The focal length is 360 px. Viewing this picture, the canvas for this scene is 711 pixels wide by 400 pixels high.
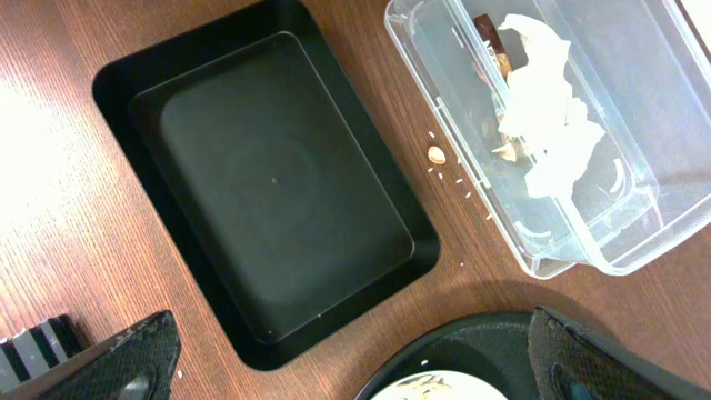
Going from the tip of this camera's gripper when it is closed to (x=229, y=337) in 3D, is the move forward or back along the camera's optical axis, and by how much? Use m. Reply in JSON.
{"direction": "forward", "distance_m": 0.184}

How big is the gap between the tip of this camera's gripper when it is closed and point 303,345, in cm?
22.7

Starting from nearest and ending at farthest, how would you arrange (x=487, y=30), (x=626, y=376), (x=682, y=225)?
(x=626, y=376) < (x=682, y=225) < (x=487, y=30)

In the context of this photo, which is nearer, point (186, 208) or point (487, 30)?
point (186, 208)

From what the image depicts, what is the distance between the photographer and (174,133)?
318mm

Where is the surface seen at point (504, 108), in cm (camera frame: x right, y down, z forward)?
(11.7, -7.3, 28.3)

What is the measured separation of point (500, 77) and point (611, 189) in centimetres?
22.8

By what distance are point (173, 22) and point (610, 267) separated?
420 mm

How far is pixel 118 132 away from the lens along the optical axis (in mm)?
294

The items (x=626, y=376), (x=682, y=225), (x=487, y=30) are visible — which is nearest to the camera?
(x=626, y=376)

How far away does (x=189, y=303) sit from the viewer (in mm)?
305

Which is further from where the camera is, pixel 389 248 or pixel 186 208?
pixel 389 248

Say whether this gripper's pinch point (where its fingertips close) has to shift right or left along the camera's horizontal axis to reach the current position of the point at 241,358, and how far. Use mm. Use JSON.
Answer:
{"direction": "left", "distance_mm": 86}

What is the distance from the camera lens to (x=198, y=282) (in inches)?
11.13

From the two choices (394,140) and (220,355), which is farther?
(394,140)

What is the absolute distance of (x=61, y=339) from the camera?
10.72 inches

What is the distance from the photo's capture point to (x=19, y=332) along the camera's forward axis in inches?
11.02

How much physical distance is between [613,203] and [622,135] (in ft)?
0.257

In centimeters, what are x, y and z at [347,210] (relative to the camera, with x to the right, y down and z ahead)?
(-0.9, 0.9, 33.9)

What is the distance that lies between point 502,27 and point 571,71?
0.096 metres

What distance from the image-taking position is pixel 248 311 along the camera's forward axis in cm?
31.3

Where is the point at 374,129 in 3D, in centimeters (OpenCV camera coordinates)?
(1.6, -6.4, 32.4)

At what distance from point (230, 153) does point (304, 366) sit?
0.200m

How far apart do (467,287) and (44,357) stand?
1.160 ft

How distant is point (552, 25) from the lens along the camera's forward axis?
40.4 cm

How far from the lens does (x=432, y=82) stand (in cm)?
37.0

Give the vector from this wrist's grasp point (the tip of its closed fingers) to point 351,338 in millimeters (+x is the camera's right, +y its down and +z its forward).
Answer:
(-4, 92, 233)
